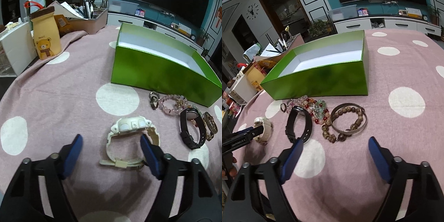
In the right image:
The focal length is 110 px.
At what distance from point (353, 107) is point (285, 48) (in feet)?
1.613

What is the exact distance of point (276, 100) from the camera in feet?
0.950

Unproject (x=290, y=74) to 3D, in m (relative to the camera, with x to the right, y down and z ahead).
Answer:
(-0.083, -0.070, 0.185)

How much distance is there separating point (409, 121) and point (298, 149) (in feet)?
0.521

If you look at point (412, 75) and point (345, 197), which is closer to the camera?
point (345, 197)

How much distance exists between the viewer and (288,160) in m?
0.075

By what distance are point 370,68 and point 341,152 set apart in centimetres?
20.2

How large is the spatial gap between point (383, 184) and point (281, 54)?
585 millimetres

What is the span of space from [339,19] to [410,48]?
1.635 metres

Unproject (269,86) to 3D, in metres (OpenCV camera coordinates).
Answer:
(-0.164, -0.065, 0.234)

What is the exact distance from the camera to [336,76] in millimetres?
167

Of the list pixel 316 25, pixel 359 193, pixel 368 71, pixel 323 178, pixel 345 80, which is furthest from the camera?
pixel 316 25

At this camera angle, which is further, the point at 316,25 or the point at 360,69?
the point at 316,25

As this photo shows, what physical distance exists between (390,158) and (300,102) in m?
0.188

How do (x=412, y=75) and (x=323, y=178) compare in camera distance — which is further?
(x=412, y=75)

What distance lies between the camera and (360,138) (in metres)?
0.148

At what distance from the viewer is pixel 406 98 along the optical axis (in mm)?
155

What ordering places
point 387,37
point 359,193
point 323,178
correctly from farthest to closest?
1. point 387,37
2. point 323,178
3. point 359,193

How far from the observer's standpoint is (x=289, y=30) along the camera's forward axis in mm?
2212

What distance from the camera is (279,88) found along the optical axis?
0.774 feet

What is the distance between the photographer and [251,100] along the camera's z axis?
354 millimetres

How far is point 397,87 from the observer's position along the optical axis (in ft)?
0.571

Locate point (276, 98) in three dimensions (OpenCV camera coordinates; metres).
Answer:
(-0.169, -0.037, 0.283)
